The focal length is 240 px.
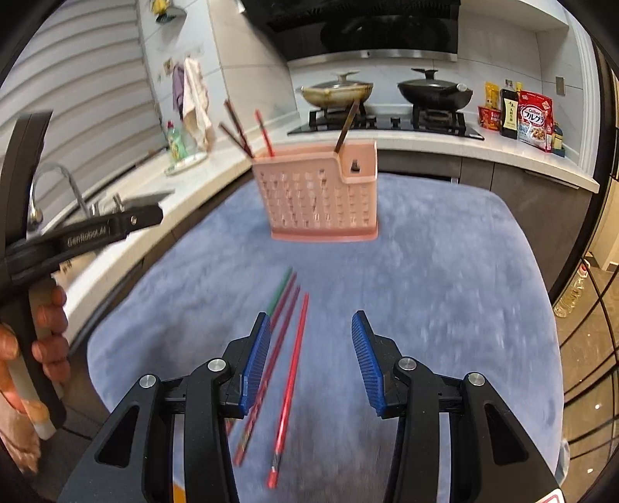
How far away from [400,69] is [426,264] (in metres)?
1.156

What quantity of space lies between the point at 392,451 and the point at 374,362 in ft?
0.525

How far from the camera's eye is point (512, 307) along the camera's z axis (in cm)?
23.1

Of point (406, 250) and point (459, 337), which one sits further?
point (406, 250)

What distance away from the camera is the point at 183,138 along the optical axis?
0.925m

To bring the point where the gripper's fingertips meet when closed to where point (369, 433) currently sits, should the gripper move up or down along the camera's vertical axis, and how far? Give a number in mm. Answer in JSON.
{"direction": "down", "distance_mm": 123}

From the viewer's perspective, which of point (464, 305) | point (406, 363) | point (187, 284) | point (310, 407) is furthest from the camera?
point (187, 284)

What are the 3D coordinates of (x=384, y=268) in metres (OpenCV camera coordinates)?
(0.103, 0.012, 0.328)

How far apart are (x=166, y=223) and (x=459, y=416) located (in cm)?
59.4

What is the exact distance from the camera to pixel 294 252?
385mm

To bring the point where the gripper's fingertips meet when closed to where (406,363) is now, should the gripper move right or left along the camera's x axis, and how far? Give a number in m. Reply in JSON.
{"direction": "right", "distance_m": 0.034}

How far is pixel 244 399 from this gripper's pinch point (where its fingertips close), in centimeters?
6.8

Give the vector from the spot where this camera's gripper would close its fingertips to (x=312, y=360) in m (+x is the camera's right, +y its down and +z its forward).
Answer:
(0.000, 0.072, 0.115)

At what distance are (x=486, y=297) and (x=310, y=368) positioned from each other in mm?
243

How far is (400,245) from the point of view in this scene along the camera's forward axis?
0.359 meters

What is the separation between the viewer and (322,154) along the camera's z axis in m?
0.297

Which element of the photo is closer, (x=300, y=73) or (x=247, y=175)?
(x=247, y=175)

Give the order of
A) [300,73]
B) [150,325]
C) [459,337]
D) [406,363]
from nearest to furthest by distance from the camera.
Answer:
[406,363] → [459,337] → [150,325] → [300,73]

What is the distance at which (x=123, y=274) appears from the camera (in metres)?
0.389

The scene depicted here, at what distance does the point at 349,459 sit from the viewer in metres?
0.158

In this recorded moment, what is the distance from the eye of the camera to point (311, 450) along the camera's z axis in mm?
170

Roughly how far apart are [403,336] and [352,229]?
189 mm

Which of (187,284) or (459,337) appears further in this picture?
(187,284)

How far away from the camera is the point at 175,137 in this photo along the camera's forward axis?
88.8 centimetres

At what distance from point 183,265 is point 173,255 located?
2.33 inches

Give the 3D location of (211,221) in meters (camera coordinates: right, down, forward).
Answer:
(-0.233, -0.089, 0.520)

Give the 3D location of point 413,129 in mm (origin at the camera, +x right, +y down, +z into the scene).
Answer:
(370, -474, 718)
